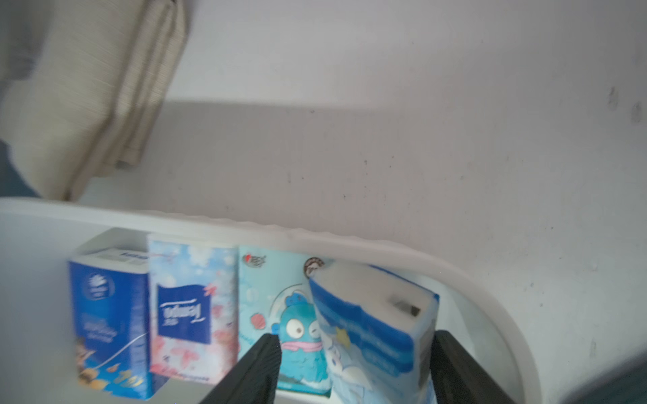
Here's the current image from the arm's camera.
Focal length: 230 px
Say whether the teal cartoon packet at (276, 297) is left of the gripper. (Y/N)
Y.

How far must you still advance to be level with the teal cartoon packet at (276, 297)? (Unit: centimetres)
1.5 cm.

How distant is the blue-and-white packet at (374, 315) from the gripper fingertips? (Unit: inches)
1.2 in.

